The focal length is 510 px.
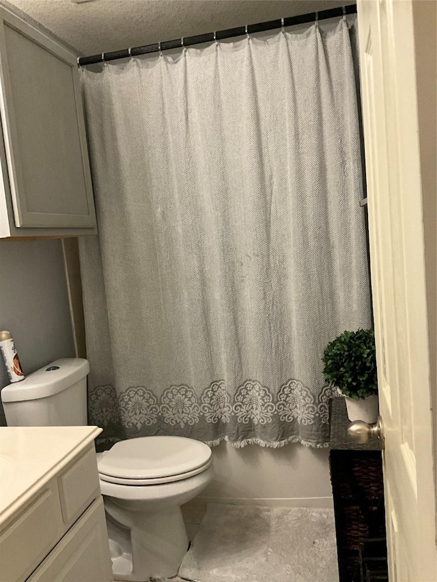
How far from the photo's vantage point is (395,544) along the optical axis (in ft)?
2.81

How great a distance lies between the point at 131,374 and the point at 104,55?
1.44m

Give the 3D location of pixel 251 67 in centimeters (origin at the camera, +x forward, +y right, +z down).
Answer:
(213, 14, -93)

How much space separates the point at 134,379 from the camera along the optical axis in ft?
7.87

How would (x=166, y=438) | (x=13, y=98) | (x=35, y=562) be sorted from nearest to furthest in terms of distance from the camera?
(x=35, y=562) < (x=13, y=98) < (x=166, y=438)

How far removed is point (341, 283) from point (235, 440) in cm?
85

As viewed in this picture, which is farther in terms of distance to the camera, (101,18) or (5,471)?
(101,18)

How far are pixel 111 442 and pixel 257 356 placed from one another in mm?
867

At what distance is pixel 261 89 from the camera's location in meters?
2.14

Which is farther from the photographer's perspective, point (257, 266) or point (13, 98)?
point (257, 266)

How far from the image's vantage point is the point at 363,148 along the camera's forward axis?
2.16 m

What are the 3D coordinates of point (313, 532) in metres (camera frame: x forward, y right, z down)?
(2.18, 0.40, 1.03)

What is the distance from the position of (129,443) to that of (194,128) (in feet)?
4.50

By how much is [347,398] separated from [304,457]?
2.28 feet

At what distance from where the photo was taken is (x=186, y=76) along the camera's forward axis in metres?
2.20

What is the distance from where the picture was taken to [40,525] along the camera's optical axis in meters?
1.19

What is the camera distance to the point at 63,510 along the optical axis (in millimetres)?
1296

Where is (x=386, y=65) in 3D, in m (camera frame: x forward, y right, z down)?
(0.59, 0.19, -0.26)

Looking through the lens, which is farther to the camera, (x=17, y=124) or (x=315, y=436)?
(x=315, y=436)

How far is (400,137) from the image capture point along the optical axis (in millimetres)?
485

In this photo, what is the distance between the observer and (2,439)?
151 centimetres

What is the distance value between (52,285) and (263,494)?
138cm

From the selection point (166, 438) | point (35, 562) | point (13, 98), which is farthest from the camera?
point (166, 438)
